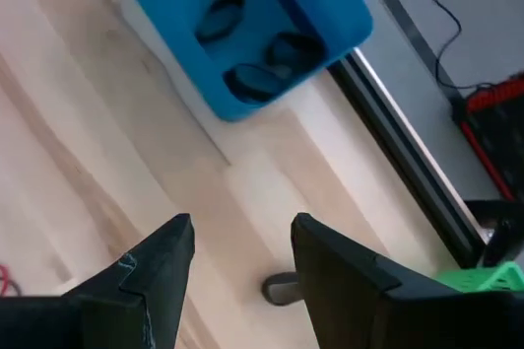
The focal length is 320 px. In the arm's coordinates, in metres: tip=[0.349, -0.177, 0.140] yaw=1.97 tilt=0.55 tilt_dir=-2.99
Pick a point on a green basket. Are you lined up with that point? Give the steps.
Green basket: at (501, 277)
Spot straight below the gripper: (202, 230)
Offset right in the image ≈ 0.220 m
Offset up in the image ≈ -0.033 m
Image right, in the arm's axes = (cos(yaw), sin(yaw)) = (cos(1.97), sin(1.97)) = (-0.389, 0.921)
Image up, in the arm's axes = (-sin(yaw), cos(yaw)) = (-0.921, -0.389)
Move = offset right · image right + offset up · image up = 0.220 · (-0.389, 0.921) + (-0.033) · (-0.921, -0.389) = (-0.055, 0.215) m
Target = tip + move = (0.349, -0.177) + (-0.055, 0.215) = (0.294, 0.038) m
Distance to move = √((-0.055)² + 0.215²) = 0.222 m
Lined up (within 0.02 m)? 0.222 ≥ 0.02, so no
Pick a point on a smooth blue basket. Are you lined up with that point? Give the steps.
Smooth blue basket: at (335, 20)
Spot straight below the gripper: (202, 230)
Offset right in the image ≈ 0.099 m
Offset up in the image ≈ 0.165 m
Image right, in the arm's axes = (cos(yaw), sin(yaw)) = (cos(1.97), sin(1.97)) = (-0.389, 0.921)
Image up, in the arm's axes = (-sin(yaw), cos(yaw)) = (-0.921, -0.389)
Move = offset right · image right + offset up · image up = 0.099 · (-0.389, 0.921) + 0.165 · (-0.921, -0.389) = (-0.190, 0.027) m
Target = tip + move = (0.349, -0.177) + (-0.190, 0.027) = (0.159, -0.150) m
Distance to move = √((-0.190)² + 0.027²) = 0.192 m
Lined up (within 0.02 m)? 0.192 ≥ 0.02, so no
